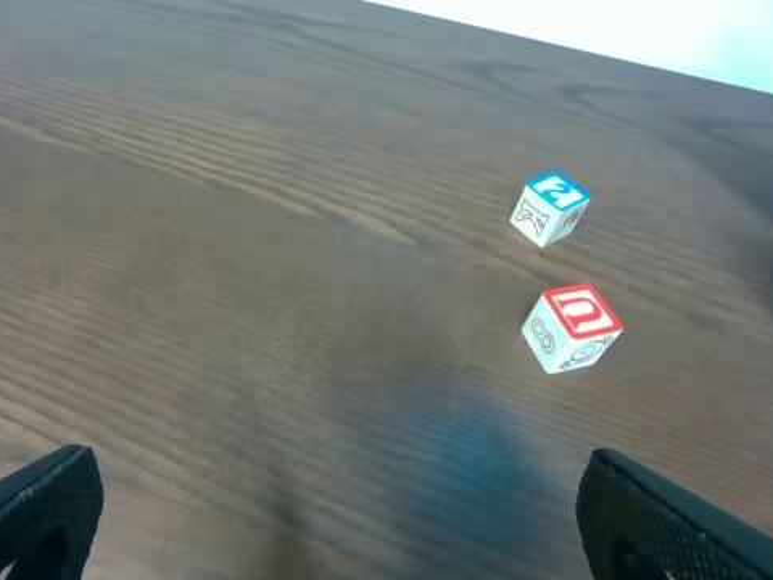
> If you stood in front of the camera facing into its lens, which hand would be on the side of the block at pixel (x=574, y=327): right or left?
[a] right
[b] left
b
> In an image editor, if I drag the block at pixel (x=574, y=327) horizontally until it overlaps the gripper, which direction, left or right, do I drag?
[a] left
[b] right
a
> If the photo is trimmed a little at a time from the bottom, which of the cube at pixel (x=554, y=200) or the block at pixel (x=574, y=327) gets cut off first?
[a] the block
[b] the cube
a
